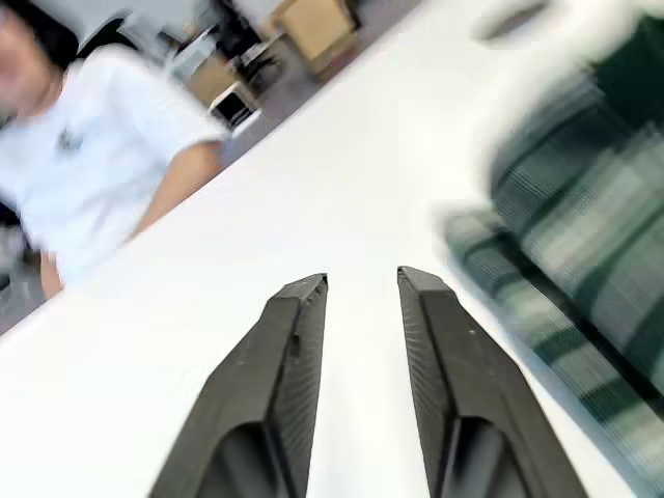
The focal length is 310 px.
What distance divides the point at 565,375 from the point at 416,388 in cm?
8.3

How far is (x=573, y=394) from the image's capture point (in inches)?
4.83

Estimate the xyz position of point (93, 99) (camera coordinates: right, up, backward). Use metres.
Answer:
(-0.525, 0.352, -0.657)

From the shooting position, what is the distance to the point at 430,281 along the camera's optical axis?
0.081 m

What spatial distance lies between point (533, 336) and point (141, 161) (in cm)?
82.6

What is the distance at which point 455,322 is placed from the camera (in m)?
0.067

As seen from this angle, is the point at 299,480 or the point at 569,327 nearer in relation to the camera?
the point at 299,480

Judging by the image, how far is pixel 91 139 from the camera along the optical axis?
678mm

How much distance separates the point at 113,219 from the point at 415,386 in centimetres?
85.2

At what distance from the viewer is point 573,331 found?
0.413 feet

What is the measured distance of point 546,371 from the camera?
13.0 centimetres

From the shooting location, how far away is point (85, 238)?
0.716 m

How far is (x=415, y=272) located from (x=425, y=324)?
0.084 feet

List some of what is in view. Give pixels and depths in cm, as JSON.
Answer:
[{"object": "striped cloth", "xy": [581, 259], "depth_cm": 12.0}]

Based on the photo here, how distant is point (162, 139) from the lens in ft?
2.149

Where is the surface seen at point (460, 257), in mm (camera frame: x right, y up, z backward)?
(62, 5, -168)

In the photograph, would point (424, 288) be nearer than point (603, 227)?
Yes

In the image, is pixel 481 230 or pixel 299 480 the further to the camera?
pixel 481 230
